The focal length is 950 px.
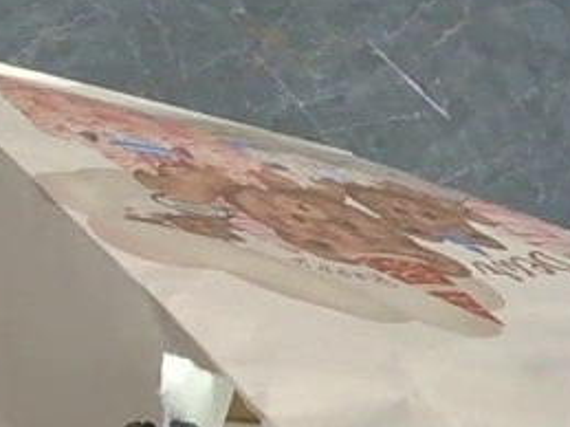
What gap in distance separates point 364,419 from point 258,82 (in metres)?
0.37

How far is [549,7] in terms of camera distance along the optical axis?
27.64 inches

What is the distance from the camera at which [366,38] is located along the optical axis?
1.852 feet

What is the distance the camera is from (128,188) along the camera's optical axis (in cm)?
20.7

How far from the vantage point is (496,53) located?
642 millimetres

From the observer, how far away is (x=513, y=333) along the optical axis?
0.20 metres

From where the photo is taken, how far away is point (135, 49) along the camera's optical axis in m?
0.45

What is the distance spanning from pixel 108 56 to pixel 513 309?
0.28 metres

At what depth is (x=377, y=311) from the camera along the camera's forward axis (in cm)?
18.2

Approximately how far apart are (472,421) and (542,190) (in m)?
0.50

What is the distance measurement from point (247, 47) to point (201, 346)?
37.4 cm

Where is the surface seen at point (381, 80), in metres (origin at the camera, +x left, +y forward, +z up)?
(-0.053, 0.562, 0.074)

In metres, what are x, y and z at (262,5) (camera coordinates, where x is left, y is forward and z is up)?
(0.013, 0.520, 0.108)

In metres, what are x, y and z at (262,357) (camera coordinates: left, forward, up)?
(0.004, 0.146, -0.022)

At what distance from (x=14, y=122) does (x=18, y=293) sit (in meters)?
0.06

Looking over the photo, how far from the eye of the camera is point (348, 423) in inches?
5.39

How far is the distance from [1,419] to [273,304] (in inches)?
2.57

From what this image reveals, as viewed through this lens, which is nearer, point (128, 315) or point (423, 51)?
point (128, 315)

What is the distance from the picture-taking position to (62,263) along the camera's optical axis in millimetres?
177
